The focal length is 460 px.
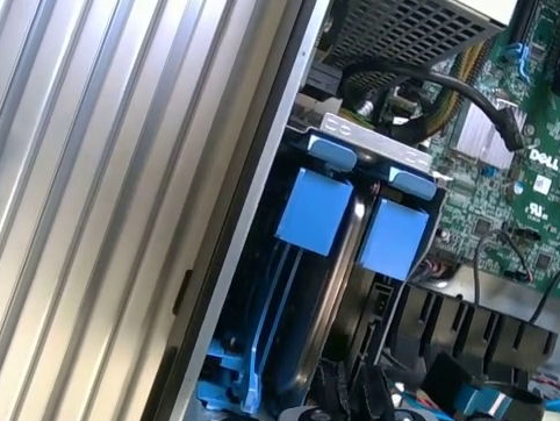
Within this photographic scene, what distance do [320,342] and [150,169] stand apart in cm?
18.5

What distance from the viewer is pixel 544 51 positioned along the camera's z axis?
31.9 centimetres

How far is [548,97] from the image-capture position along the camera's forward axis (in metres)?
0.32

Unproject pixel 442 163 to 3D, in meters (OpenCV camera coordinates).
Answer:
(0.113, -0.033, 0.312)

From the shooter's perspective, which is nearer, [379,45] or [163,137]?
[379,45]

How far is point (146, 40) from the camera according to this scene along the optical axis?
302 mm

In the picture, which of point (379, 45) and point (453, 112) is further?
point (453, 112)

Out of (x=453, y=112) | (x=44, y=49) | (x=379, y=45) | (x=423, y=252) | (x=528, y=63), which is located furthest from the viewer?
(x=528, y=63)

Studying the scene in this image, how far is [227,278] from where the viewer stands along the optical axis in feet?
0.47

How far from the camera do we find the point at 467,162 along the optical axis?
12.38 inches

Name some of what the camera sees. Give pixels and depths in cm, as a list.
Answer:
- disk (318, 275): 17.6 cm

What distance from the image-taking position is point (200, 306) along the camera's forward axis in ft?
0.47

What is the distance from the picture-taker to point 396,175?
0.16m

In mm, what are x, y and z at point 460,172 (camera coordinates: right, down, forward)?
(128, -27, 315)

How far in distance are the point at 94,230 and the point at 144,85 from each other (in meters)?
0.10

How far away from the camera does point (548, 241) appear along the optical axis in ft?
1.08

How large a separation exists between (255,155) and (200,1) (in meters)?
0.21

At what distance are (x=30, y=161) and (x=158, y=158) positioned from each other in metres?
0.08
